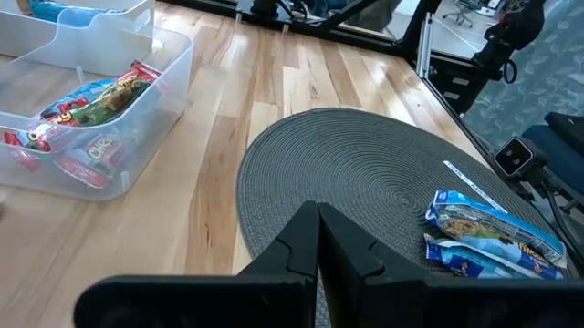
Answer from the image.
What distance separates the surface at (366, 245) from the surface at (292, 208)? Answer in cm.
They're about 21.7 cm apart.
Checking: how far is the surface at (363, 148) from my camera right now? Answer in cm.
It's 39.2 cm away.
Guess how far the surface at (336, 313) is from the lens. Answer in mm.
I'd estimate 78 mm.
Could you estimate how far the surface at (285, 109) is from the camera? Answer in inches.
It's 16.6 in away.
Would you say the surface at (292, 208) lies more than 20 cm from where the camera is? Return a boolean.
true
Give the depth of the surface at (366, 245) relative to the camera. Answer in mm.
Roughly 70 mm.
